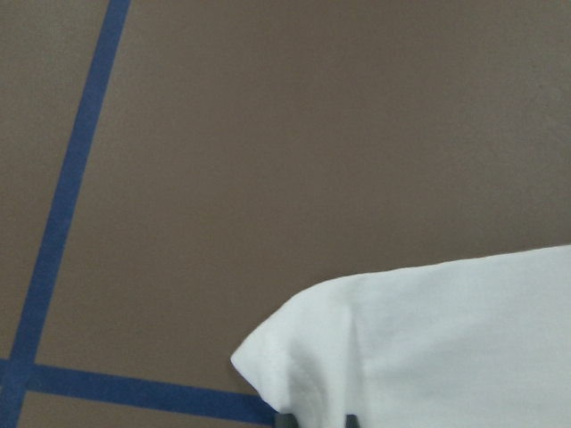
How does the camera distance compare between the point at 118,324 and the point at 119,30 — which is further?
the point at 119,30

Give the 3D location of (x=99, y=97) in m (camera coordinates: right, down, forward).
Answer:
(-0.083, -0.053, 0.186)

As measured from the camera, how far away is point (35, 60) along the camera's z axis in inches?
7.44

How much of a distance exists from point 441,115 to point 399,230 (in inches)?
2.27

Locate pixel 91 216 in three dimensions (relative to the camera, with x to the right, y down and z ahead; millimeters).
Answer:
(-81, 0, 173)

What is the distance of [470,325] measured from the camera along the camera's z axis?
16.4 cm

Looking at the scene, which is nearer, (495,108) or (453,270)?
(453,270)

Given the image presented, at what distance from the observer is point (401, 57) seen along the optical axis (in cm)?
19.4

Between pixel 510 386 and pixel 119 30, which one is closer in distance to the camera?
pixel 510 386

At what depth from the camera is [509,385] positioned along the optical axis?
160 millimetres

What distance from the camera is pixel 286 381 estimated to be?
0.152m

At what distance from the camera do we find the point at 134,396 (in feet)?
0.517

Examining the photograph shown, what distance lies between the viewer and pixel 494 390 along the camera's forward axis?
159 millimetres

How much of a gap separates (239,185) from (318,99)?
0.054m

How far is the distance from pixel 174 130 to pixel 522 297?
162mm

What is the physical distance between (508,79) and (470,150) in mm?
42

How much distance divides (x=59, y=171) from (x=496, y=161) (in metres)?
0.190

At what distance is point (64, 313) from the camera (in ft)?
0.538

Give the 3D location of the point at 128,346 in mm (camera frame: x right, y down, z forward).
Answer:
(-62, 51, 162)

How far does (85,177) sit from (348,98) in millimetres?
120

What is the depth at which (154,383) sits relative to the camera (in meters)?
0.159
